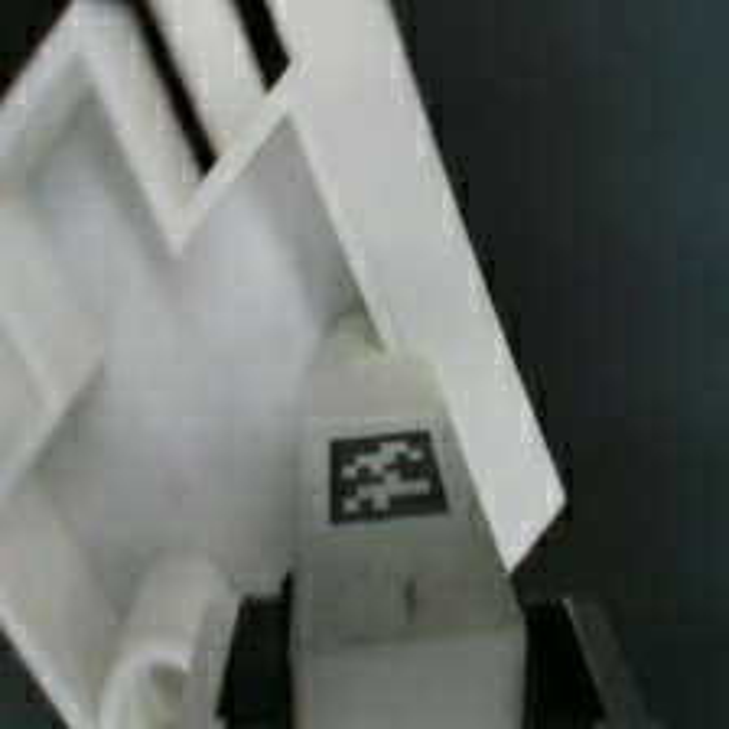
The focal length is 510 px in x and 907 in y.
<question>How far does the camera sit from pixel column 639, row 248?</question>
<answer>Around 15.7 cm</answer>
<question>Judge whether pixel column 525, row 144 lies more than 30 cm away from the camera. Answer yes or no.</question>
<answer>No</answer>
<question>Find the distance between pixel column 424, row 271 and the camera.</question>
<answer>Around 12.4 cm</answer>
<question>What is the distance between the camera and pixel column 502, row 174?</question>
<answer>Around 14.9 cm</answer>
